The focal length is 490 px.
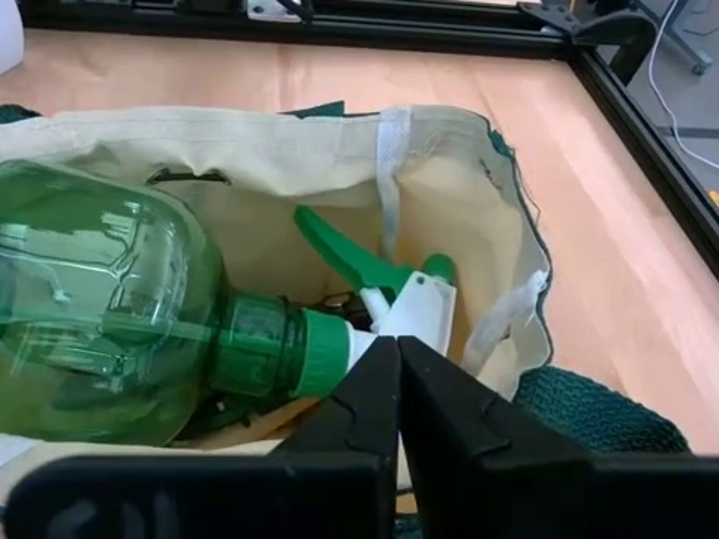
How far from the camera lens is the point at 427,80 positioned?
17.72 inches

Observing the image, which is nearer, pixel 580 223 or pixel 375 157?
pixel 375 157

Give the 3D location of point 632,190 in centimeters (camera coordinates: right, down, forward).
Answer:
(22.0, -6.3, 39.5)

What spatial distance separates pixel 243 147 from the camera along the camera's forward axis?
6.85 inches

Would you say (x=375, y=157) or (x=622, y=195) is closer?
(x=375, y=157)

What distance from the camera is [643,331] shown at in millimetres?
310

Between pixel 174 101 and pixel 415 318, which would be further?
pixel 174 101

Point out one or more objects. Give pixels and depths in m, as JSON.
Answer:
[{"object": "spray bottle", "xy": [90, 324], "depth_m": 0.134}]

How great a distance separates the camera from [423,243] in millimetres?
200

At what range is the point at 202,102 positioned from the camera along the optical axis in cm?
38.5

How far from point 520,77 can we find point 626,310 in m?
0.267

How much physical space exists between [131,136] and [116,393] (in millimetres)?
83

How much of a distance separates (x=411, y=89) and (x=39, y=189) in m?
0.354

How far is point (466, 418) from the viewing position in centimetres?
6.7

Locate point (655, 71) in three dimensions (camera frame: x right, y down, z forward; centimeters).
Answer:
(143.9, -96.6, 238.1)

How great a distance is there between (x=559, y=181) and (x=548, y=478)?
385mm

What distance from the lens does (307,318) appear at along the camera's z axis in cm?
17.0

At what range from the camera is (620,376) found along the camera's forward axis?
28.6 cm
